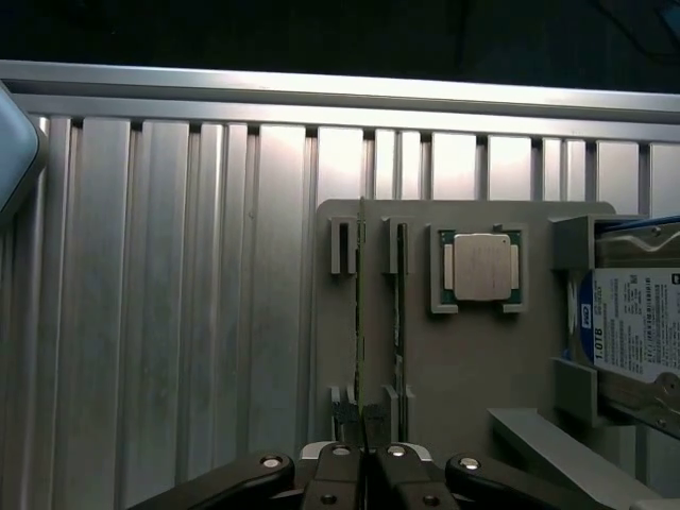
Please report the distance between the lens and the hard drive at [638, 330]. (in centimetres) 21.7 centimetres
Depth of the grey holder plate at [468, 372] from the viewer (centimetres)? 27.9 centimetres
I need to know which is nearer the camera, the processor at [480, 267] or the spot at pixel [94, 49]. the processor at [480, 267]
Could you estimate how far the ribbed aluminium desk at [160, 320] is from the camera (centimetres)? 27.9 centimetres
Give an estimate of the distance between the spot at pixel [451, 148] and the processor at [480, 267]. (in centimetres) 8.7 centimetres
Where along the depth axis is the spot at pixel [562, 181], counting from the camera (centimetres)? 29.6 centimetres
